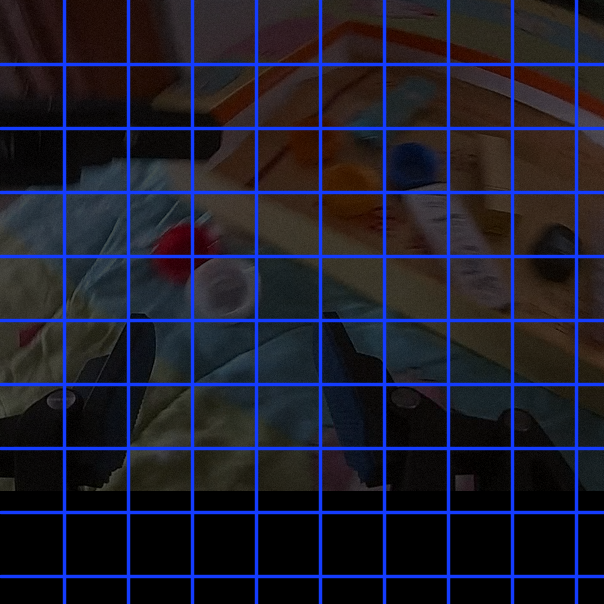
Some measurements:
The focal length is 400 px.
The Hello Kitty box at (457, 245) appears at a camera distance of seventeen centimetres.
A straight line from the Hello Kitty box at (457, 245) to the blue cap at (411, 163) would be six centimetres long.
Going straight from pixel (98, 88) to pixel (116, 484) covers twenty-eight centimetres.
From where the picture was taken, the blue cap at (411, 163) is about twenty-one centimetres away.
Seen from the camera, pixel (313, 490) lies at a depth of twelve centimetres.
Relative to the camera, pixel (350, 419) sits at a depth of eight centimetres.
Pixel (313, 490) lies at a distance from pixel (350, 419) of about six centimetres.
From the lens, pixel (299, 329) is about seventeen centimetres away.
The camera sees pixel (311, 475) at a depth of thirteen centimetres.
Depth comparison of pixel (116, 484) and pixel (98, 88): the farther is pixel (98, 88).
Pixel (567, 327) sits sixteen centimetres from the camera.
